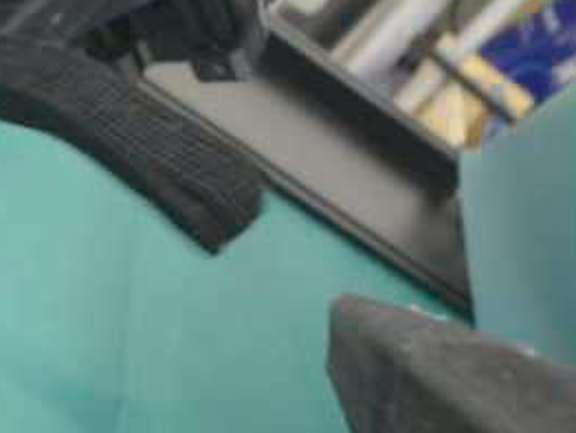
How far away does pixel (124, 203) sit from the point where this was shot (inches)?
25.7
What's the depth of the Velcro at (86, 110) in this frame (inches)?
9.2
Is it pixel (161, 27) or pixel (163, 295) that's farther from the camera?
pixel (163, 295)
Distance of pixel (399, 53) from the lens (inches)?
121.6
What's the z-distance of pixel (291, 289) from the camera (inches)?
27.7
Distance between pixel (124, 203) and the Velcro at (86, 110) please
[inches]
16.6
